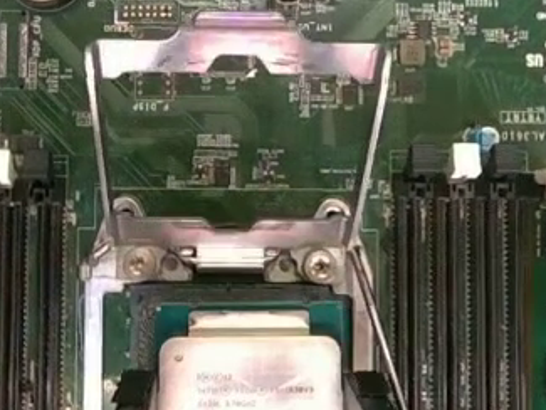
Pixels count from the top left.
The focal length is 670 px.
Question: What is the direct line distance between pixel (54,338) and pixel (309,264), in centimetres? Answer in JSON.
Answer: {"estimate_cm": 6.9}

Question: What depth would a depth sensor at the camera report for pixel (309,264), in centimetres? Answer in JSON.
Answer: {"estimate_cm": 17.4}

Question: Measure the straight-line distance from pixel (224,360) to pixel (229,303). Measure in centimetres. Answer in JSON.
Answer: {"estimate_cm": 1.3}

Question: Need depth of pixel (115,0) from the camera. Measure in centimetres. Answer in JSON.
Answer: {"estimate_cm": 17.4}

